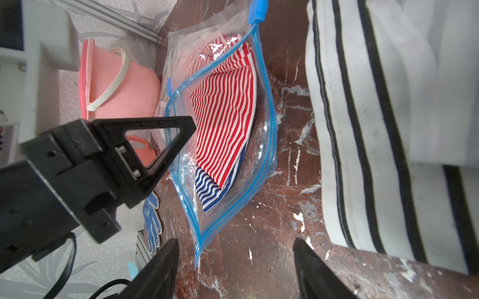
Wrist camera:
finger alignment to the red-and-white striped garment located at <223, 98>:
Left: 0.7 inches, up: 1.6 inches.
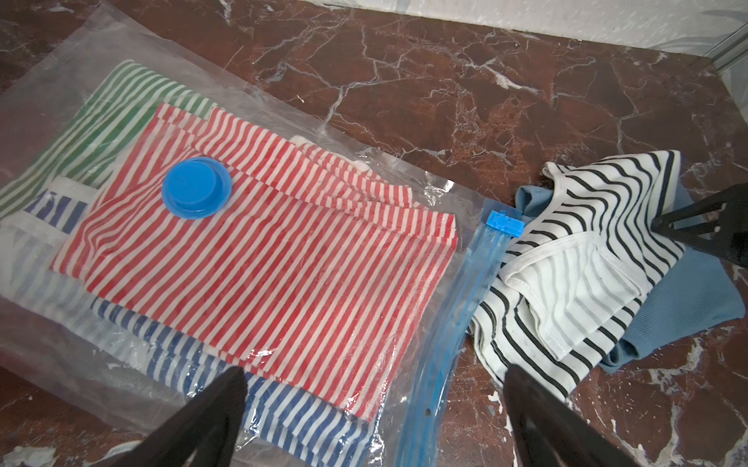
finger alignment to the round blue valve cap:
Left: 5.7 inches, up: 0.8 inches.
